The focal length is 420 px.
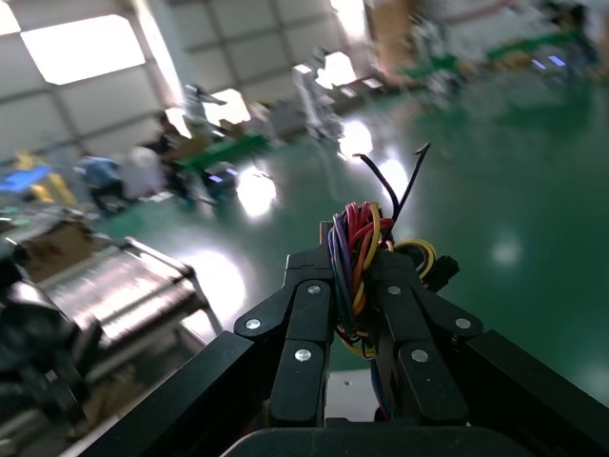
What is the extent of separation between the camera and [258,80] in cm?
683.9

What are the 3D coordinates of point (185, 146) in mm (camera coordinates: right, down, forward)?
(-1720, -1188, 6043)

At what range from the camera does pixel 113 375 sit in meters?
1.681

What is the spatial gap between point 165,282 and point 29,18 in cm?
597.0

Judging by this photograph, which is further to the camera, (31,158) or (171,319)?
(31,158)

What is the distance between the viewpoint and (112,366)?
1.124m

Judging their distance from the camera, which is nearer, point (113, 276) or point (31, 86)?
point (113, 276)

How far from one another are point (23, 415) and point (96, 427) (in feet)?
1.502

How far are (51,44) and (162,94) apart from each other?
1495mm

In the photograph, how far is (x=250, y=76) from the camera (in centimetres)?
677.4

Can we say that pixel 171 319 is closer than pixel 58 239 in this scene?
Yes

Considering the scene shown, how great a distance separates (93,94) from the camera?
5.957 m

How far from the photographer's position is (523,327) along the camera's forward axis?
65.11 inches

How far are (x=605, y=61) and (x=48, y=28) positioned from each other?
6771 millimetres

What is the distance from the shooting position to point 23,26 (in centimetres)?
542.7

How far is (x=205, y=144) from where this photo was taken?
6176 millimetres

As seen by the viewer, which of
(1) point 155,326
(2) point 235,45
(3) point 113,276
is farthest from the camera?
(2) point 235,45

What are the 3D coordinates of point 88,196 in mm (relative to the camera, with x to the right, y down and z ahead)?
(-3009, -445, 5862)

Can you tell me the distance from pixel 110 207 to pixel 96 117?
4.264ft

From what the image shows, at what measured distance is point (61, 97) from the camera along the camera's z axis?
5776mm

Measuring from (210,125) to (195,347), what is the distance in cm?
499.4

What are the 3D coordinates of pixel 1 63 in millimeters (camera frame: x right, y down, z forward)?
(-3872, -2112, 5386)

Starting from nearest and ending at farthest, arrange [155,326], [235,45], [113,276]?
[155,326]
[113,276]
[235,45]
